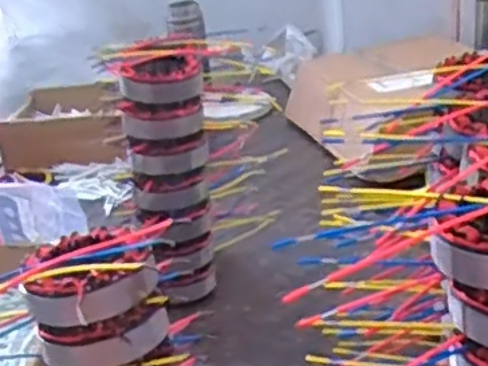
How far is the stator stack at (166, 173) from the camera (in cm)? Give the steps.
Edge pixels: (153, 44), (171, 304)
Real span ≈ 28.8 cm
Span in the image = sqrt((171 - 153)^2 + (304 - 44)^2) = 261 px
Focal length ≈ 790 px
Distance = focal length * real span / span in the image = 790 * 28.8 / 261 = 87.2 cm
